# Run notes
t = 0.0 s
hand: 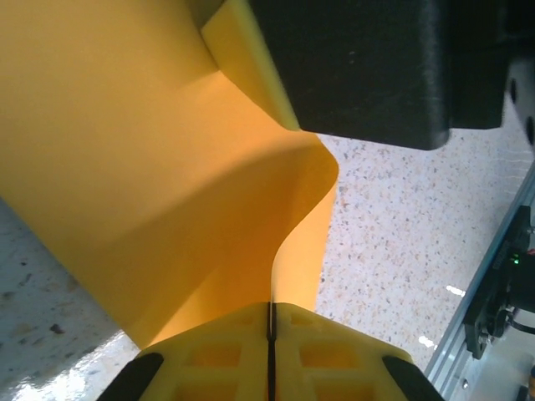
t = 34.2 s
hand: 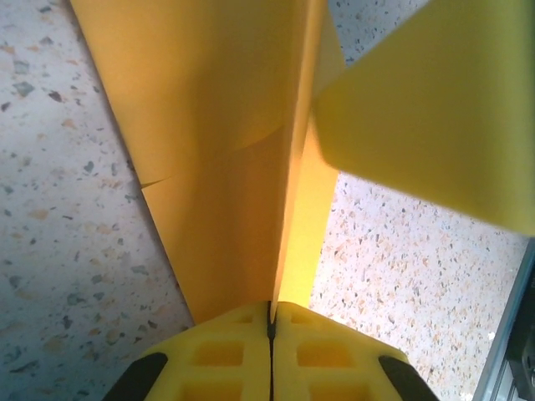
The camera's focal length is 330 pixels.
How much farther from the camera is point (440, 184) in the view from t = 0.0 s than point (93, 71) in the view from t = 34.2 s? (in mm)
159

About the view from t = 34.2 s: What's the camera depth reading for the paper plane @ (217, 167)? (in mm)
95

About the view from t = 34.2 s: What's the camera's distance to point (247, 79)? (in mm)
100

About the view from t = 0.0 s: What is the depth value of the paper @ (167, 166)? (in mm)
97

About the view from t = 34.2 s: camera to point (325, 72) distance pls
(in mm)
120

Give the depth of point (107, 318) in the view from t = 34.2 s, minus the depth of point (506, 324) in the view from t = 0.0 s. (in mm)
-298

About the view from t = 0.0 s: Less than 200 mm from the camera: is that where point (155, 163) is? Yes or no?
yes

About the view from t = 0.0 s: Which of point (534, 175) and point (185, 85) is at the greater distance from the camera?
point (534, 175)

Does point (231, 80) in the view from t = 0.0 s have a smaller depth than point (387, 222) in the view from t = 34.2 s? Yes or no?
yes

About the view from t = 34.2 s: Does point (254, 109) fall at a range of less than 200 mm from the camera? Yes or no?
yes

